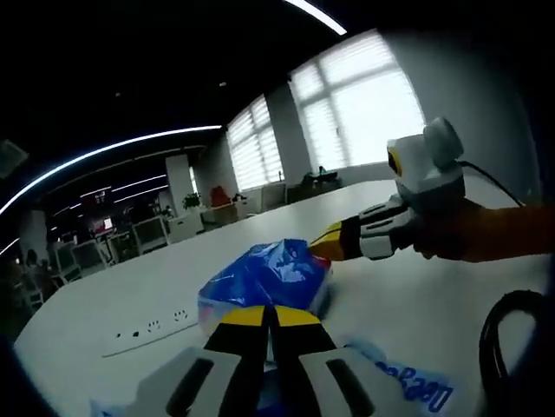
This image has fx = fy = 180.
**does the blue plastic packet at pixel x=264, y=279 sit further than 20 centimeters away from the lens
Reply YES or NO.**
NO

**does the white power strip at pixel x=147, y=332 sit further than 11 centimeters away from the lens
Reply YES or NO.**
YES

**does the white table at pixel x=416, y=294 sit further than 9 centimeters away from the lens
Reply YES or NO.**
YES

**does the spot at x=394, y=222 sit further than 6 centimeters away from the lens
Reply YES or NO.**
YES

